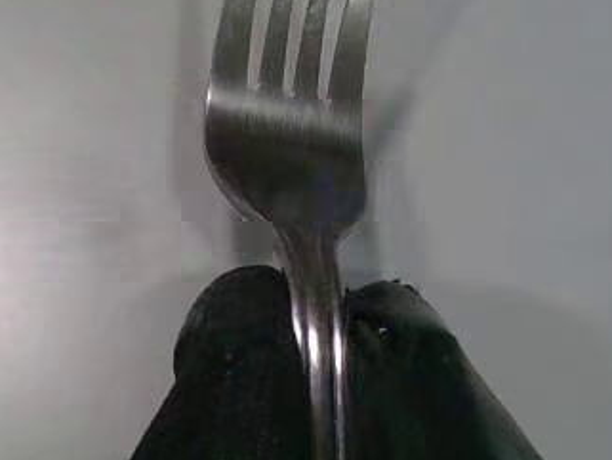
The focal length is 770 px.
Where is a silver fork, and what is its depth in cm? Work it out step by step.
Pixel: (286, 157)
Endpoints: (223, 190), (364, 199)
Size in the image = √((364 − 223)² + (199 − 190)²) = 141 px
True size ≈ 1.9 cm
Distance from the camera = focal length × true size / size in the image = 770 × 1.9 / 141 = 10.4 cm
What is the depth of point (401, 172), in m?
0.127
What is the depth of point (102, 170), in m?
0.123
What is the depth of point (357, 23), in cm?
11.2
